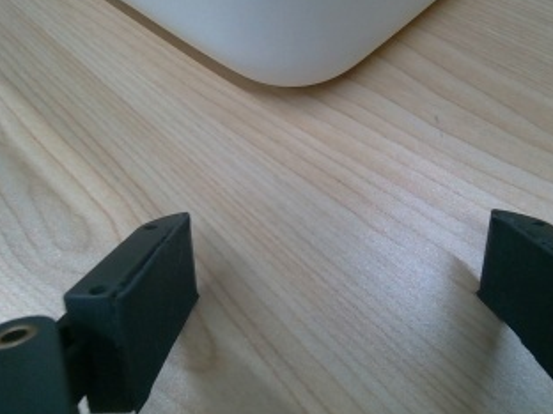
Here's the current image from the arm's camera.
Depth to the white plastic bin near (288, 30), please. 11.8 centimetres
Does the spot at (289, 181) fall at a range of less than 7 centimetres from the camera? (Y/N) N
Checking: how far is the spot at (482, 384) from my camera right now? 8.9 centimetres
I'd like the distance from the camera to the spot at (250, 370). 9.4 centimetres
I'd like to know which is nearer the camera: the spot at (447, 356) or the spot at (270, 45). The spot at (447, 356)
